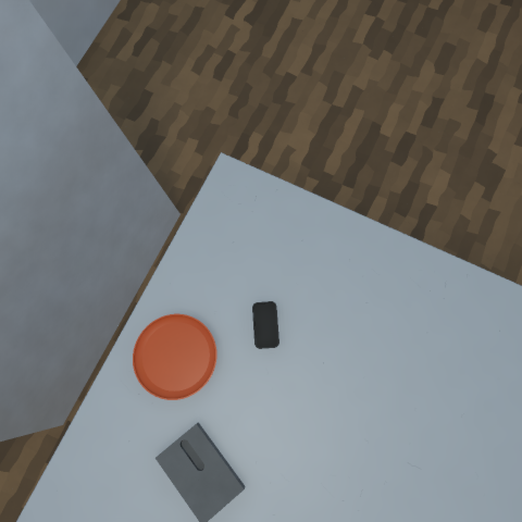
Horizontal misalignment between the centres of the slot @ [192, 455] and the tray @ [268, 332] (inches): 9.1
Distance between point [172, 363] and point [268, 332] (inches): 6.6
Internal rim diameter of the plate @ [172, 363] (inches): 5.3
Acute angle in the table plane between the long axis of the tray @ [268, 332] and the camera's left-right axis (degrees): 86
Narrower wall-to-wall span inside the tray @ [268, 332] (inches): 1.4
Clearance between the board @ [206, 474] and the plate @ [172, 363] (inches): 1.7
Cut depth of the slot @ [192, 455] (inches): 0.3
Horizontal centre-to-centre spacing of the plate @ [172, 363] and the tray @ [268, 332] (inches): 6.2
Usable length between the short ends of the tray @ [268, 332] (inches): 2.9
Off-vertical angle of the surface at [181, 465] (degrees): 90
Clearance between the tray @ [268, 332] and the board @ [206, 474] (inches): 5.9
